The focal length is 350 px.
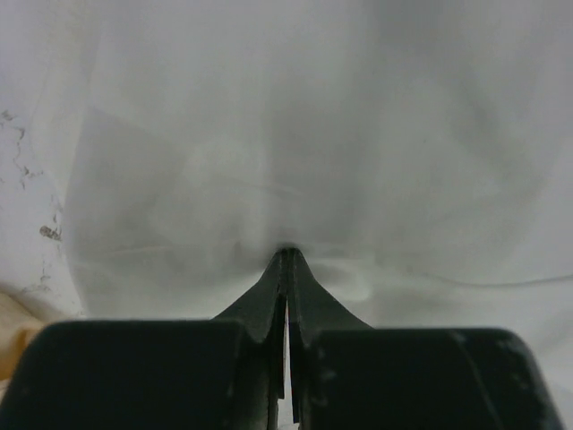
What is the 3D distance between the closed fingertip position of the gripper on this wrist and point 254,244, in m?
0.016

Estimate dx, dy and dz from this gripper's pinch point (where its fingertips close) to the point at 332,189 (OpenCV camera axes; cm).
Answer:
(1.8, -2.9, -1.0)

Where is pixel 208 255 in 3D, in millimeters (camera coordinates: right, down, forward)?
(-37, 17, 156)

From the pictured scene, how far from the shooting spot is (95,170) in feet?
0.477

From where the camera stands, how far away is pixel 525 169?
0.132 meters

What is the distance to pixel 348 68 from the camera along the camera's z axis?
0.396ft

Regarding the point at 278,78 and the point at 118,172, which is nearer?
the point at 278,78

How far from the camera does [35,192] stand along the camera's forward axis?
0.506 feet

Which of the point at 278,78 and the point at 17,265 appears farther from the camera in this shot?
the point at 17,265

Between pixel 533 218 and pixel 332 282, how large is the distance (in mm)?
86

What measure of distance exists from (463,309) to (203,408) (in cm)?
15.8

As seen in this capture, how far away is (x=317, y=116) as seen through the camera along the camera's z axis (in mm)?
128

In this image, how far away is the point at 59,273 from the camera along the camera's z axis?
17.3 centimetres

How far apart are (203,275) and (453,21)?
0.456 feet

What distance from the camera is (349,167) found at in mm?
136

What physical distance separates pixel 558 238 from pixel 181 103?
159 millimetres

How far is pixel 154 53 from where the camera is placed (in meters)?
0.124

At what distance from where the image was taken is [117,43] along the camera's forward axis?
124mm

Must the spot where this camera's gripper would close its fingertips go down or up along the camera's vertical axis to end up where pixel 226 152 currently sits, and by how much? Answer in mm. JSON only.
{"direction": "up", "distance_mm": 43}

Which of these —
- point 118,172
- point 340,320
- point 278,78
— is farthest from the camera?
point 118,172

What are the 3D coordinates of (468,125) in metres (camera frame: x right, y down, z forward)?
(0.065, -0.033, 0.127)

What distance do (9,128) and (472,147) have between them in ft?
0.604

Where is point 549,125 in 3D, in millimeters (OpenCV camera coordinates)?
(92, -32, 125)

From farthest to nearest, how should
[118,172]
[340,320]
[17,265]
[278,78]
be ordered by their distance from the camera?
1. [17,265]
2. [118,172]
3. [278,78]
4. [340,320]

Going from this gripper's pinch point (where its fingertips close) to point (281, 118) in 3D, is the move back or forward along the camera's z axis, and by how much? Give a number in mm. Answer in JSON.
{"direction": "back", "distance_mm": 21}

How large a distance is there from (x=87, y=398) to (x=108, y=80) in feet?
0.429

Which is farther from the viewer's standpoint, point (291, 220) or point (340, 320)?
point (291, 220)
